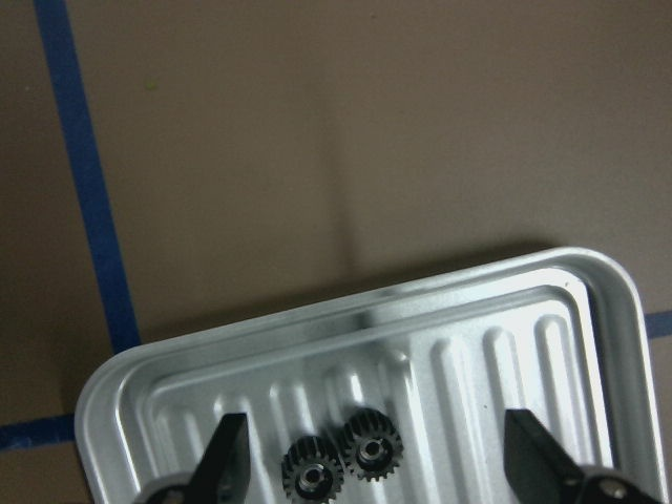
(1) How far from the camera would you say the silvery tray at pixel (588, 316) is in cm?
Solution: 18.4 cm
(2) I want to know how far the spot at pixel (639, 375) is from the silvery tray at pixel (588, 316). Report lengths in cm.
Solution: 2.8 cm
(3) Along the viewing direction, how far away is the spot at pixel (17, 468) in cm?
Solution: 17.5 cm
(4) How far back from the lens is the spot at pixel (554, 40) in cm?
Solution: 17.5 cm
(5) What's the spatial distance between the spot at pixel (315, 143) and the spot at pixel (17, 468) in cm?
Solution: 15.9 cm
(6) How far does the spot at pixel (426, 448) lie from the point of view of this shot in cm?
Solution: 18.4 cm
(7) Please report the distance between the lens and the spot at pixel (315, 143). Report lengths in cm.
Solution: 17.2 cm
